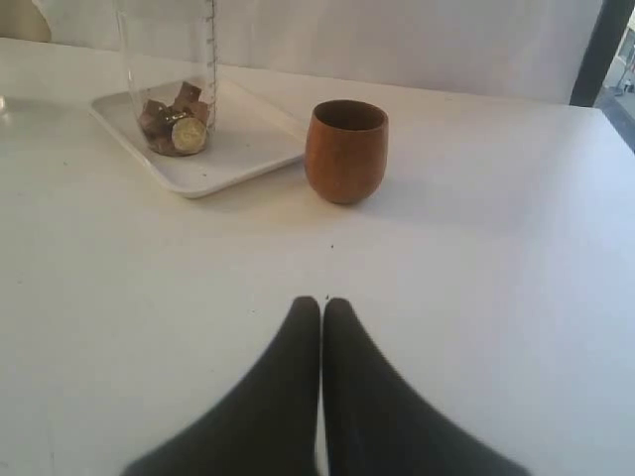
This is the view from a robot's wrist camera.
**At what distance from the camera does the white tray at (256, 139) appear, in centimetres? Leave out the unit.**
54

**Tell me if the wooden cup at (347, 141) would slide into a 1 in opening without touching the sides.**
No

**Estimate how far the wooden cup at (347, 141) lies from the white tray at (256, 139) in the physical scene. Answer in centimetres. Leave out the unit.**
17

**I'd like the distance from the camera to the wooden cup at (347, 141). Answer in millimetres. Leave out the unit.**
395

